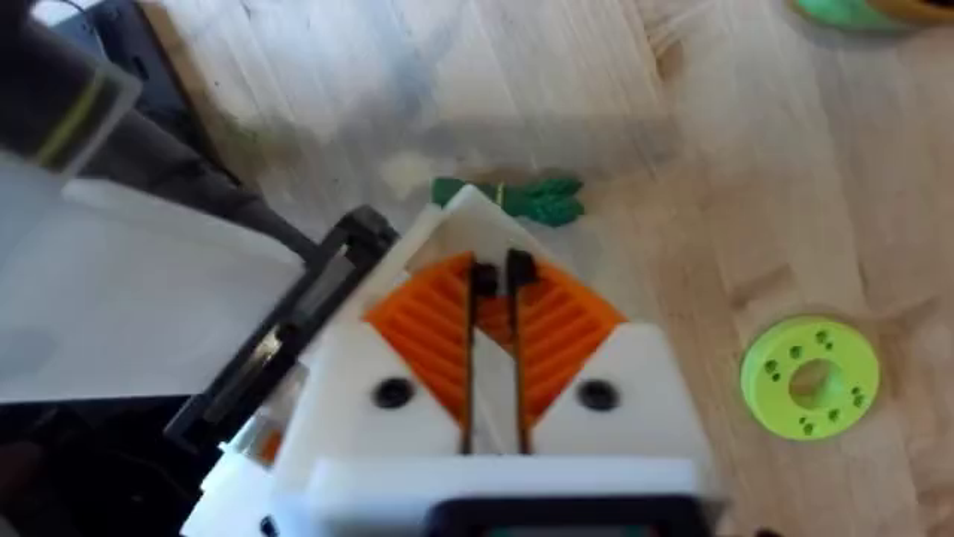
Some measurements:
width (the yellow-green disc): 9 cm
